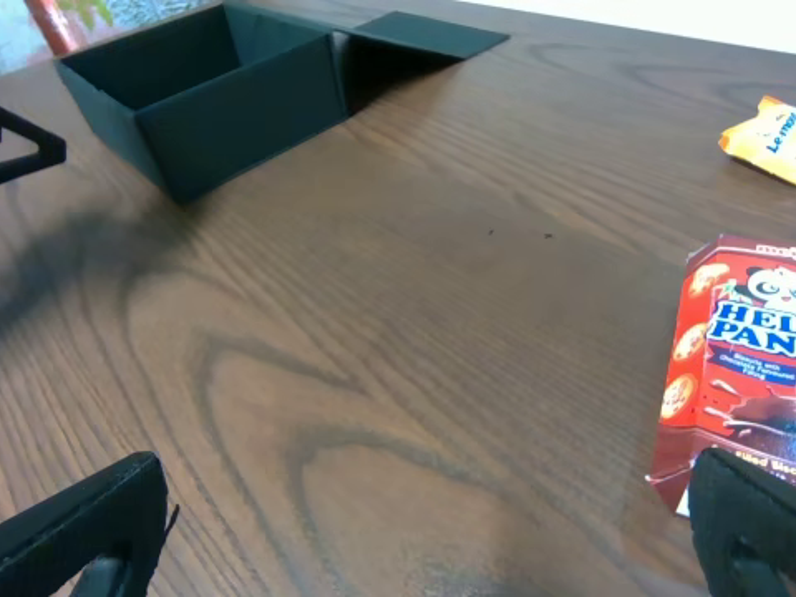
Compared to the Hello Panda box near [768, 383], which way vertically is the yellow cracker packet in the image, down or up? up
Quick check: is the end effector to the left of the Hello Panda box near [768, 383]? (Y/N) Y
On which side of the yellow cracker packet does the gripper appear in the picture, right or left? left
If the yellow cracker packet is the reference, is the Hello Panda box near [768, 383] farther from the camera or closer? closer
